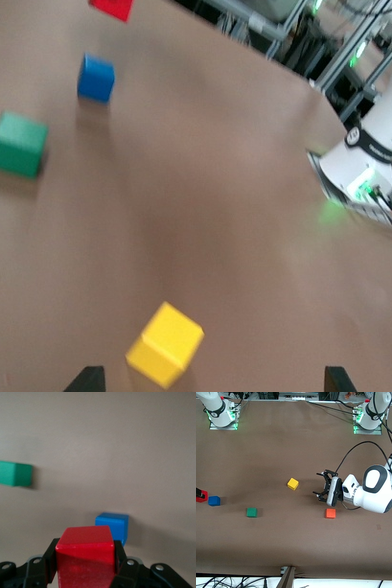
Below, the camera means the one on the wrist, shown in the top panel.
The lateral move that lines the hand up with the yellow cube located at (166, 344) is 6.1 centimeters left.
The yellow cube located at (166, 344) lies at roughly 35.6 centimeters from the camera.
